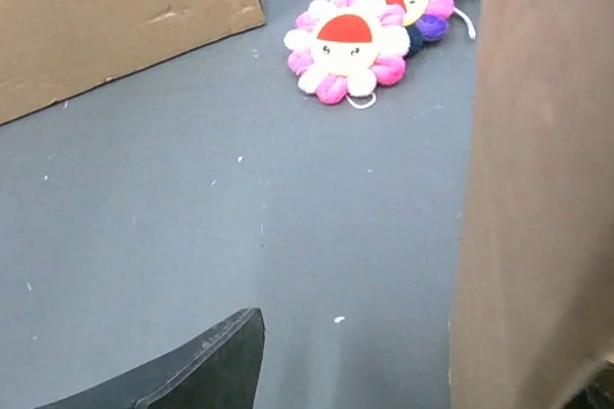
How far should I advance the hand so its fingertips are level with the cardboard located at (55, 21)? 183 millimetres.
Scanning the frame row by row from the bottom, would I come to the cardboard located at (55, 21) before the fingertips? No.
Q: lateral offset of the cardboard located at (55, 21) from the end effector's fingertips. Left 173 millimetres.
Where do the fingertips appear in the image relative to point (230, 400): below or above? Above.
